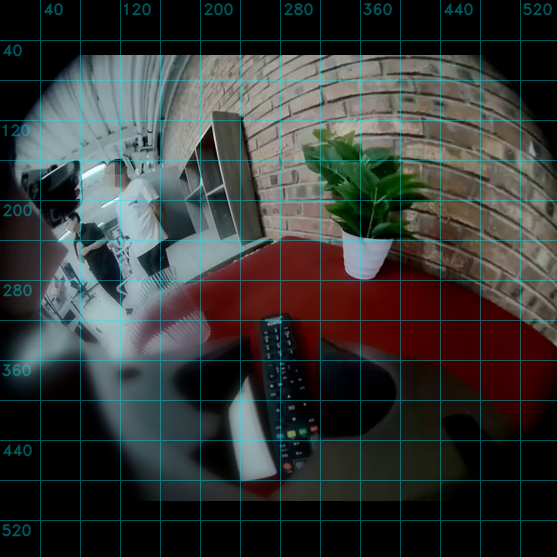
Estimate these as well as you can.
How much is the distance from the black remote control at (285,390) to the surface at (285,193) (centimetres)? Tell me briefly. roughly 55.5 centimetres
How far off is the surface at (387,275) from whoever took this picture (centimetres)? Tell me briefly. It's about 26.1 centimetres away.
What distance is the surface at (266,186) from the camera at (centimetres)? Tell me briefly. The surface at (266,186) sits about 49.6 centimetres away.
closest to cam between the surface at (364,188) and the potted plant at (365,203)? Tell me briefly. Closer: the surface at (364,188)
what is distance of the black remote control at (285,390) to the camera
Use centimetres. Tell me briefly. That's 10.6 centimetres.
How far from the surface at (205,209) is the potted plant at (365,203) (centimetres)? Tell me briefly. Best guess: 129.8 centimetres.
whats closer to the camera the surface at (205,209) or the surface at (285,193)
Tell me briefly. The surface at (285,193), it seems.
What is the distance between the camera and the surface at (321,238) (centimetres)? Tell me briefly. Somewhere near 45.5 centimetres.
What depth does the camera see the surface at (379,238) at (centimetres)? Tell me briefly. Depth: 20.0 centimetres.
